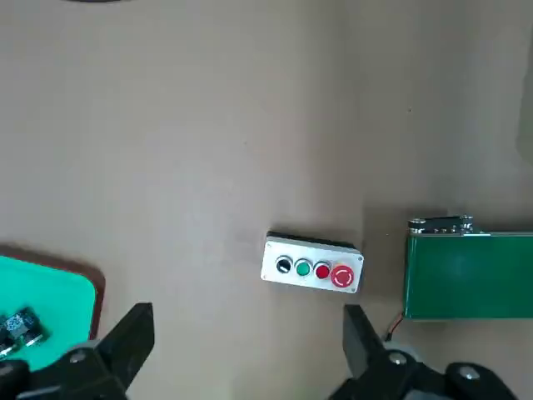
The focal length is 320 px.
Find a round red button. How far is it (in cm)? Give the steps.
Position in the image: (341, 274)
Edge pixels: (332, 271), (352, 281)
Size in pixels = √((352 - 332)² + (281 - 271)²) = 22 px
Physical size ≈ 3.8 cm
Depth = focal length × physical size / size in pixels = 320 × 3.8 / 22 = 55.3 cm
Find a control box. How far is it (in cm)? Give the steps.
Position in the image: (295, 260)
Edge pixels: (264, 255), (361, 269)
Size in pixels = √((361 - 264)² + (269 - 255)²) = 98 px
Physical size ≈ 16.9 cm
Depth = focal length × physical size / size in pixels = 320 × 16.9 / 98 = 55.2 cm
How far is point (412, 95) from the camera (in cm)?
56.8
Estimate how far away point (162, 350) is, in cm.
66.2
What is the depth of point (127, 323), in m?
0.12
